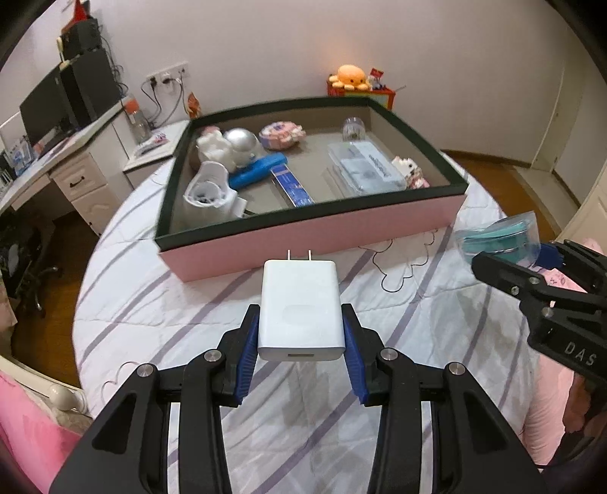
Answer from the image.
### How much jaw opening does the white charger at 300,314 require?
3.7 centimeters

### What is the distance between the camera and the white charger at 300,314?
10.4 centimeters

